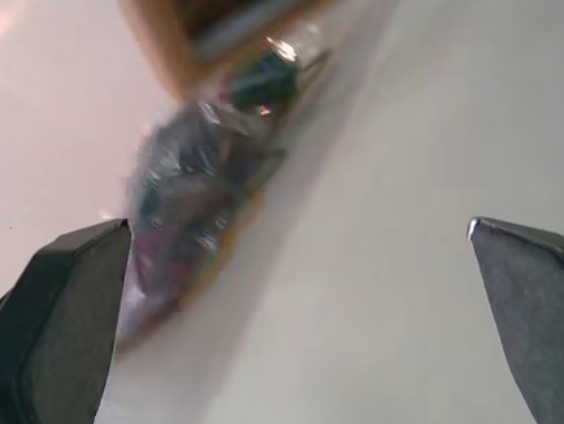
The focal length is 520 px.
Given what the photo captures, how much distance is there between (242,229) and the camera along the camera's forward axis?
1.117 feet

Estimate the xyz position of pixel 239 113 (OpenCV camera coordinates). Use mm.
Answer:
(-35, -82, 428)

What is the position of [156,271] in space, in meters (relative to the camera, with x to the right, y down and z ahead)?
(-0.089, 0.042, 0.361)

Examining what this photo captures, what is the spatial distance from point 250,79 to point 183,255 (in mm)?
157

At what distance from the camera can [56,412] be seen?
0.224ft

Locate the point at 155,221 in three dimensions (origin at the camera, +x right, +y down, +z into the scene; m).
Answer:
(-0.094, 0.007, 0.376)

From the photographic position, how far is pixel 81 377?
0.077 m

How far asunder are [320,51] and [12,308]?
0.400 meters

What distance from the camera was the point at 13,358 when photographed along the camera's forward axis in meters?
0.061

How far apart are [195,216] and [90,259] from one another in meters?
0.307

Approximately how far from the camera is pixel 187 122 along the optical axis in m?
0.421

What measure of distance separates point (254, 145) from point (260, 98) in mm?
41

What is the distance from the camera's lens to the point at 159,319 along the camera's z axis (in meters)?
0.347

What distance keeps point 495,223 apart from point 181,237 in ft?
0.991

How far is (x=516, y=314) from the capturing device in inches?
3.57

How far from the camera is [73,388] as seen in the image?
7.4 cm

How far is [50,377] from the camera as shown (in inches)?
2.62
